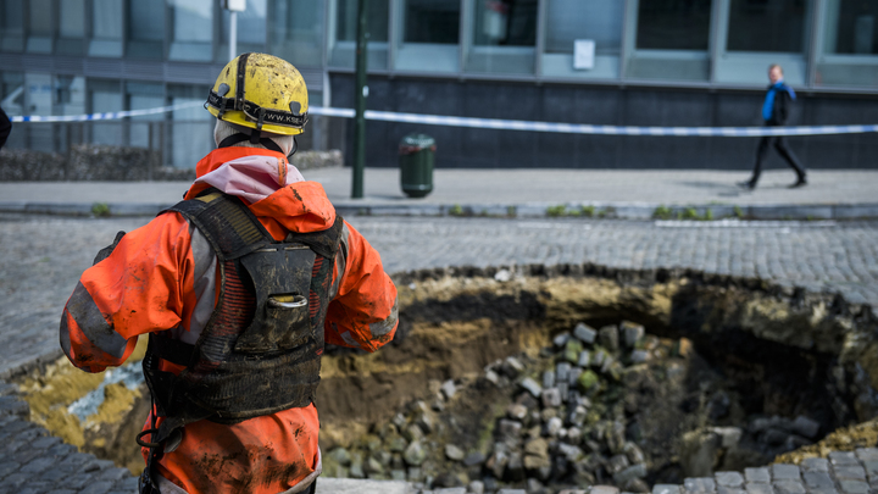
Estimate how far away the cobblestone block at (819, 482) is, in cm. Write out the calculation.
Opposite edges: (802, 472), (836, 492)
True span: about 18.3 cm
Span in the image = sqrt((836 - 802)^2 + (492 - 472)^2) = 39 px
Focal length: about 750 px
Distance from the camera = focal length * true span / span in the image = 750 * 18.3 / 39 = 351.9 cm
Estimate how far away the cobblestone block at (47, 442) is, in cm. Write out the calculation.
Opposite edges: (32, 442), (60, 442)
True span: about 13.9 cm
Span in the image = 60 - 32 = 28 px
Distance from the camera = focal length * true span / span in the image = 750 * 13.9 / 28 = 372.3 cm
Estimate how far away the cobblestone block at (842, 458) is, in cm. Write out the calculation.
Opposite edges: (829, 458), (857, 458)
True span: about 13.6 cm
Span in the image = 857 - 829 = 28 px
Distance from the camera = focal length * true span / span in the image = 750 * 13.6 / 28 = 364.3 cm
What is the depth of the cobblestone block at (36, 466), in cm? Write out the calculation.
Opposite edges: (23, 471), (54, 458)
True span: about 15.9 cm
Span in the image = sqrt((54 - 23)^2 + (471 - 458)^2) = 34 px
Distance from the camera = focal length * true span / span in the image = 750 * 15.9 / 34 = 350.7 cm
